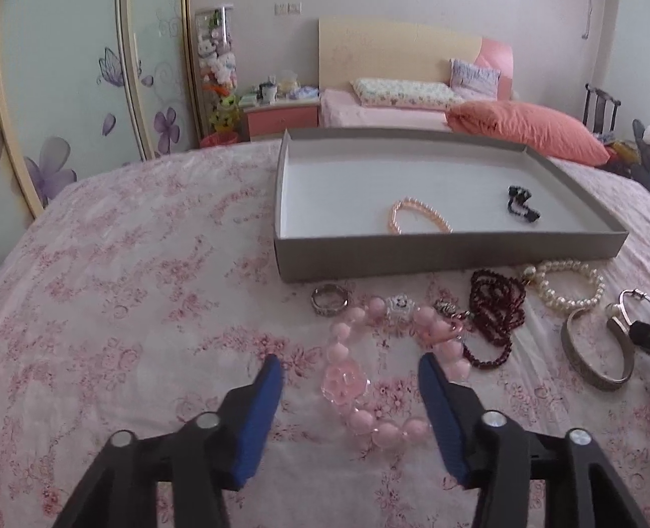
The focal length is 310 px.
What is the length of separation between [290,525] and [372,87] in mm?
1943

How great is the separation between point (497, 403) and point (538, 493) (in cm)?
5.6

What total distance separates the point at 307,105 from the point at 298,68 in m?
0.419

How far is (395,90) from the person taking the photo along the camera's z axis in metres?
1.596

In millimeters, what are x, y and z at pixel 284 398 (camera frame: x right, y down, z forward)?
(-21, 65, 139)

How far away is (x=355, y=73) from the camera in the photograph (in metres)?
1.813

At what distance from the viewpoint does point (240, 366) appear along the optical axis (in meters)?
0.152

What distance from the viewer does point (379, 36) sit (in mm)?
1644

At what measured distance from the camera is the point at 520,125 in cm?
96.1

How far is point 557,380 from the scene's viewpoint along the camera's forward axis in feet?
0.432

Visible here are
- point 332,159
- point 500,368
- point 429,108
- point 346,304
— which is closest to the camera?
point 500,368

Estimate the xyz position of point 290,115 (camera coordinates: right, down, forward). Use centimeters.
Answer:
(-22.3, -91.1, 173.2)

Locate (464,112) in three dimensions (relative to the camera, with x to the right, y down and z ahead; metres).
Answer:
(0.649, -0.745, 1.248)

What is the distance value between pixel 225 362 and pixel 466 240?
0.526 feet

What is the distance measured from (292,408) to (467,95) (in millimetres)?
2187

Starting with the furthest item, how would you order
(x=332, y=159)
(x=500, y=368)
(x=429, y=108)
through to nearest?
1. (x=429, y=108)
2. (x=332, y=159)
3. (x=500, y=368)

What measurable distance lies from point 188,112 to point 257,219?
2.021 meters

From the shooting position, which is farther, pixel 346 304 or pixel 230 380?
pixel 346 304

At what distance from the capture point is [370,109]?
1.546 meters

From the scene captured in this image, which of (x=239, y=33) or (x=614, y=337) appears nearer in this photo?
(x=614, y=337)

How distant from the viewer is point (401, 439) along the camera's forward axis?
4.67 inches

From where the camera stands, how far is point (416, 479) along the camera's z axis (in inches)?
4.16

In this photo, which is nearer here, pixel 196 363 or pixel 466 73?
pixel 196 363
